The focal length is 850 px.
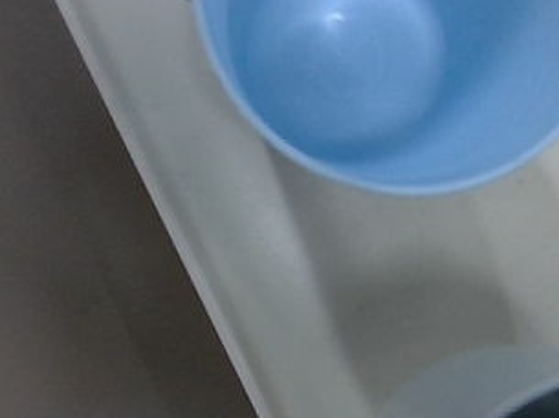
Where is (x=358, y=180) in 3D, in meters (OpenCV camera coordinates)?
(0.013, -0.005, 0.140)

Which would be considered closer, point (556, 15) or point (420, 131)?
point (556, 15)

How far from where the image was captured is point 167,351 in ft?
0.739

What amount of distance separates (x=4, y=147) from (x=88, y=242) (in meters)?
0.033

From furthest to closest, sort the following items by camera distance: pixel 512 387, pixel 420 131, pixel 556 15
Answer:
pixel 420 131 > pixel 556 15 > pixel 512 387

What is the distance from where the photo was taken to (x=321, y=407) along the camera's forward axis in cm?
22.6

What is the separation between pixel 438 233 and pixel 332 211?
30 millimetres

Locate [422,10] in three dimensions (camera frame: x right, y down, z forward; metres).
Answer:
(0.036, -0.050, 0.214)

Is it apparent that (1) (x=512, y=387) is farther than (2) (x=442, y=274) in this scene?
No

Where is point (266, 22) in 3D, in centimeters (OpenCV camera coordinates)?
(-0.3, -4.7, 21.7)

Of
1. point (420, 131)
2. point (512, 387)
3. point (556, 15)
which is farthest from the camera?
point (420, 131)

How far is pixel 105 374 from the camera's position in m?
0.224

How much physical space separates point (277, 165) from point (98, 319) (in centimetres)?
6.2

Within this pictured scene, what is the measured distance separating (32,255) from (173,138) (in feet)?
0.156

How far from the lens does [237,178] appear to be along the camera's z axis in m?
0.226

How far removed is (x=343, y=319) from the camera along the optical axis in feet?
0.746

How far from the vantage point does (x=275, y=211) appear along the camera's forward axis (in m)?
0.227

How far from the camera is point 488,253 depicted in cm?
23.0

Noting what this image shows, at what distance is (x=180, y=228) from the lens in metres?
0.221

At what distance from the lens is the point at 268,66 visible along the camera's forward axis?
219mm

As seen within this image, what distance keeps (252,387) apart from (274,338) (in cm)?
1.5
